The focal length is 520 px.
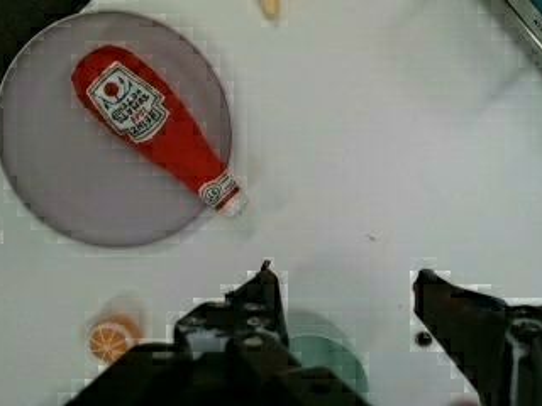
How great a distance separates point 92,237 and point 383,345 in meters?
0.32

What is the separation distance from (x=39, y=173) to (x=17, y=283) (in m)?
0.12

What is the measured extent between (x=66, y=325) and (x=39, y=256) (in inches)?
3.05

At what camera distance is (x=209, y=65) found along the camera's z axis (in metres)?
0.53

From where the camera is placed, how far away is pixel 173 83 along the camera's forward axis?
1.721 ft

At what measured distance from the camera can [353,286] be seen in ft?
1.81

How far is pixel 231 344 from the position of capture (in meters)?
0.11

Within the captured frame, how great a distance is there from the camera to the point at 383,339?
55.0 cm

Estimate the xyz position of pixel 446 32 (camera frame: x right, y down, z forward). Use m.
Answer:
(0.182, -0.177, 0.549)

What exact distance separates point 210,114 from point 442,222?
0.27 metres

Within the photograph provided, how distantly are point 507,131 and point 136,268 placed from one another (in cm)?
41.6

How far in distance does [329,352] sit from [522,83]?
0.35m

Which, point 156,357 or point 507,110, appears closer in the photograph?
point 156,357

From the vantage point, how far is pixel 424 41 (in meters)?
0.55

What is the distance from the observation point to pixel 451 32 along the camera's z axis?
55.0 centimetres

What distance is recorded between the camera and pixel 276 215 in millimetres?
547

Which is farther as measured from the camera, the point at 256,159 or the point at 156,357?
the point at 256,159

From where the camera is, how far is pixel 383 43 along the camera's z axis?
21.49 inches

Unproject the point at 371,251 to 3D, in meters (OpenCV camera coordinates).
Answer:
(0.105, 0.051, 0.552)

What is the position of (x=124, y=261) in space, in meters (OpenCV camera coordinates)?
(-0.154, 0.061, 0.542)
